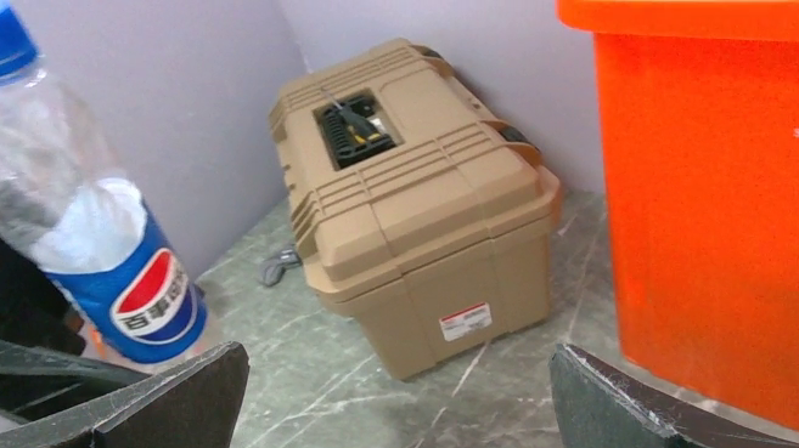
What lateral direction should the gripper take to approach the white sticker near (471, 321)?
Right.
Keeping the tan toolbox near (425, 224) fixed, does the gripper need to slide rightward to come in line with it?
Yes.
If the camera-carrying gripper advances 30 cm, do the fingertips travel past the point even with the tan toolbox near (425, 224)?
Yes.
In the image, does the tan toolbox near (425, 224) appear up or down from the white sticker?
Up.
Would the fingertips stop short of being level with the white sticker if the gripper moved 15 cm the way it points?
Yes.
